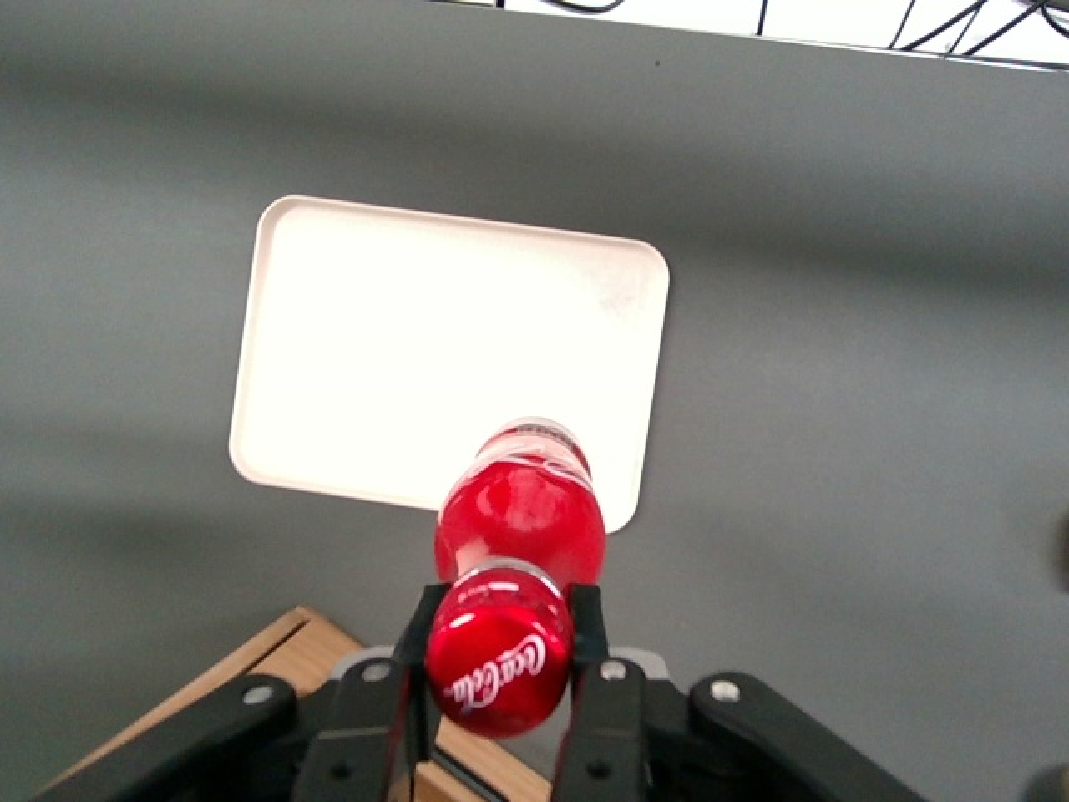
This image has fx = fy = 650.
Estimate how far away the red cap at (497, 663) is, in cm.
11.8
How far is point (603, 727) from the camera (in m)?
0.089
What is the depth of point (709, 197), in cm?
58.2
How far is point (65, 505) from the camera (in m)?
0.602
